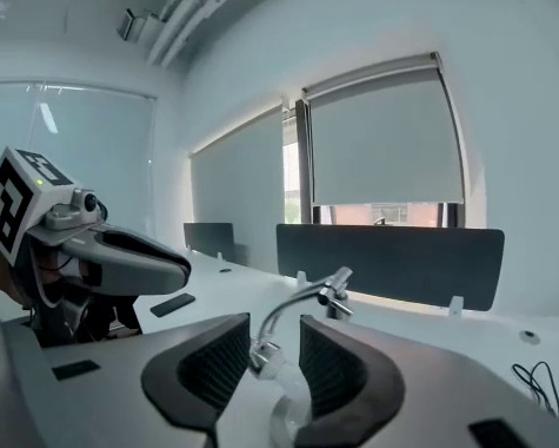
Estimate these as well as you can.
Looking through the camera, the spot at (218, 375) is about 64 millimetres away.
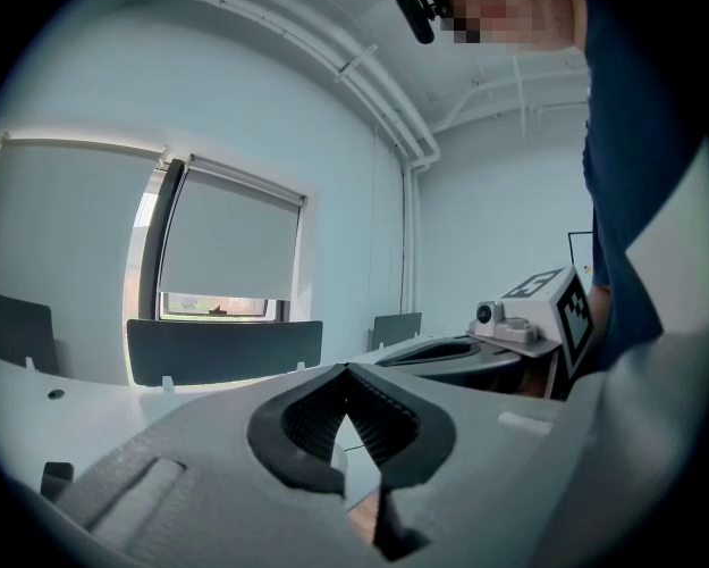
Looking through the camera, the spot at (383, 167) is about 1527 millimetres away.
